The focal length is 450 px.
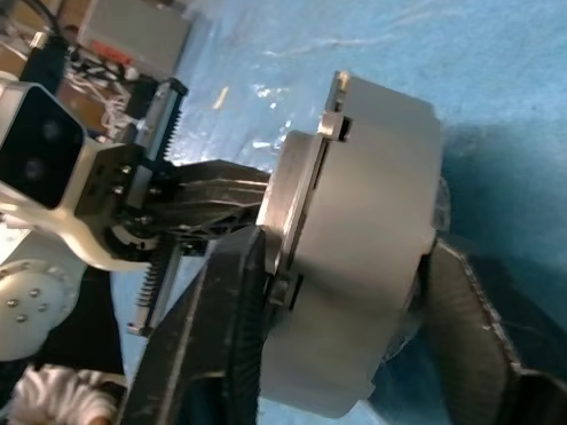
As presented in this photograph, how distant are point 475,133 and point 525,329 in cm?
8.7

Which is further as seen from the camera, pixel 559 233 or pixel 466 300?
pixel 559 233

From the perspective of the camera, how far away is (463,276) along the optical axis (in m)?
0.075

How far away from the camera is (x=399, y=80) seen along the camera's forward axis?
0.598 ft

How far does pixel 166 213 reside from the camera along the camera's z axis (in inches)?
7.34

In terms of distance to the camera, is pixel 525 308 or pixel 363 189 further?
pixel 363 189

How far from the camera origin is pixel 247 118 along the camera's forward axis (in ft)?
1.069

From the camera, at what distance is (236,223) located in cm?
16.6

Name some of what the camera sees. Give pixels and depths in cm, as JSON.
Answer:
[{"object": "motor housing", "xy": [369, 267], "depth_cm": 8.8}]

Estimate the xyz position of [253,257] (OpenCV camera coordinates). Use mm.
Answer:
(-5, 8, 82)

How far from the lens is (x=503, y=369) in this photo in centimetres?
6.2

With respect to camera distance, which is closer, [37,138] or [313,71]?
[37,138]

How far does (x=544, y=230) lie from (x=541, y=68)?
4.8 centimetres

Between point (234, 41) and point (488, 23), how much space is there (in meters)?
0.330

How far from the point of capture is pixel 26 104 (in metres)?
0.164

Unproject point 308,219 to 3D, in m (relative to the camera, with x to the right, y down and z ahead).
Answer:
(0.005, 0.001, 0.091)

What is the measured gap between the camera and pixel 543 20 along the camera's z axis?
0.128 m

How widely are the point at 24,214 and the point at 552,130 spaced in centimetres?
20.3
